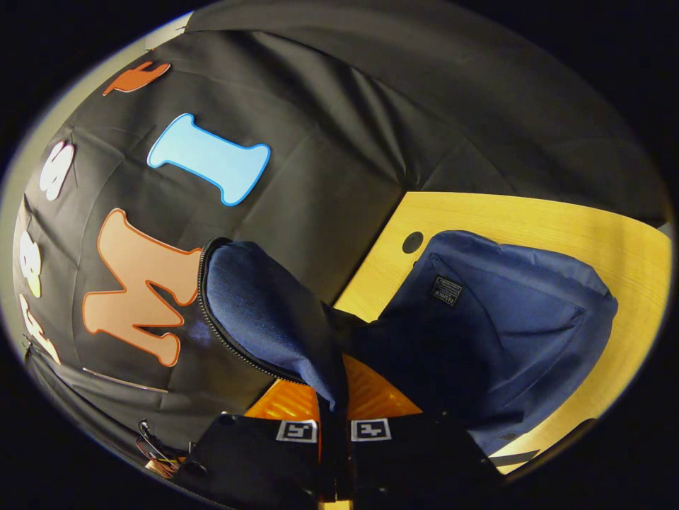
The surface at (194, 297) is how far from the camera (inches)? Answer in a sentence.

In this image, the depth of the surface at (194, 297) is roughly 18 inches.

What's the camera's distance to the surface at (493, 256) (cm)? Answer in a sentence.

Seen from the camera, the surface at (493, 256) lies at a depth of 22 centimetres.

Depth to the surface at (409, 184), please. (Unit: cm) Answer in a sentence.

The surface at (409, 184) has a depth from the camera of 72 centimetres.

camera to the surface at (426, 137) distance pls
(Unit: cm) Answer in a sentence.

Relative to the camera, the surface at (426, 137) sits at a depth of 65 centimetres.

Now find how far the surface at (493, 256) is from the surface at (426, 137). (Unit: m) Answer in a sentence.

The actual distance between the surface at (426, 137) and the surface at (493, 256) is close to 0.64 metres.

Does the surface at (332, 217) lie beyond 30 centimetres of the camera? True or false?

true

